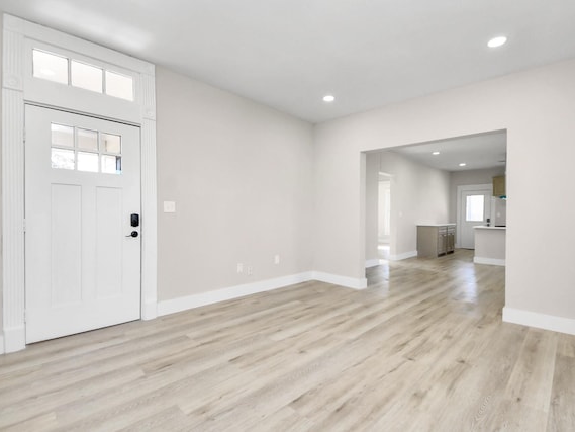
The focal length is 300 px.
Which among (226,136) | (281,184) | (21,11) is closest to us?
(21,11)

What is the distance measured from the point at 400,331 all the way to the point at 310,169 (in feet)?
10.5

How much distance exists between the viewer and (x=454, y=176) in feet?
34.3

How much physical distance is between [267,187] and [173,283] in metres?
1.93

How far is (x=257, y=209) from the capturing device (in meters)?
4.51

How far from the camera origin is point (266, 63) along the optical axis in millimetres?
3286

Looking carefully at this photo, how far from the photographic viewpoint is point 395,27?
2.56m

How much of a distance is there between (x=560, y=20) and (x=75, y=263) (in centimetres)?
479

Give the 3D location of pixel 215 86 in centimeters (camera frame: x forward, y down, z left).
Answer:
(394, -169, 93)

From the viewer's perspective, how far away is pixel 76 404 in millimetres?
1900

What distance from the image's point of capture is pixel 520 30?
2505 mm

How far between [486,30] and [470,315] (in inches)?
117

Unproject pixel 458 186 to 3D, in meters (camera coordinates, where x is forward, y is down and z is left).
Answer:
(10.33, -1.04, -6.09)

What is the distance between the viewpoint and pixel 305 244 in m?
5.26

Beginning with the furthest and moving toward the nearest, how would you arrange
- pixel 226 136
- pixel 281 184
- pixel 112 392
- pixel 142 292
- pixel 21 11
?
pixel 281 184
pixel 226 136
pixel 142 292
pixel 21 11
pixel 112 392

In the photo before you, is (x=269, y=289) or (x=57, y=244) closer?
(x=57, y=244)

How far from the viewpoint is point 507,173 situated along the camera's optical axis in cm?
329

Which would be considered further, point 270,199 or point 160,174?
point 270,199

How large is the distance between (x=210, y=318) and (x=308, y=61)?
9.92 ft

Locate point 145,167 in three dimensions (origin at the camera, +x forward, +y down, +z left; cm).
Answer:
(336, -53, 156)

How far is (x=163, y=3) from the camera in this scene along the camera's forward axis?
94.4 inches

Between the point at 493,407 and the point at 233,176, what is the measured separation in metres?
3.59

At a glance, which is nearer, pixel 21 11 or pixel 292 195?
pixel 21 11
